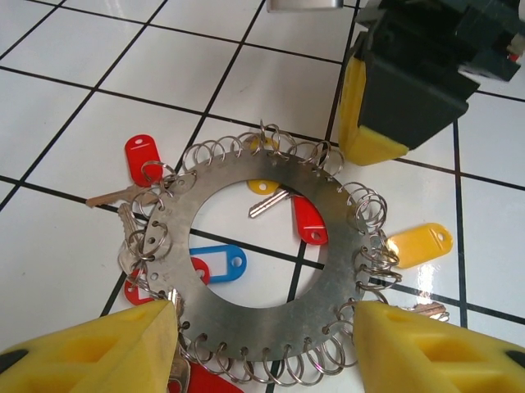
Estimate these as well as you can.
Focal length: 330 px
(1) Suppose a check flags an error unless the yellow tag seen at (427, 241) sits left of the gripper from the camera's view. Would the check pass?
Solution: no
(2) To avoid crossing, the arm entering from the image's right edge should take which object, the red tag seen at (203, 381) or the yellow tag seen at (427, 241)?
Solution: the yellow tag
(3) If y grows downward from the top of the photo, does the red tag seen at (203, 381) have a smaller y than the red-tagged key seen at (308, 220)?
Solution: no
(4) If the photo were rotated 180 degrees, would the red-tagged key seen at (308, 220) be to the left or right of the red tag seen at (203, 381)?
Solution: left
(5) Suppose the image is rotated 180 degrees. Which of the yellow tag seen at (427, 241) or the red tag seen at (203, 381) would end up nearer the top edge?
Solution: the red tag
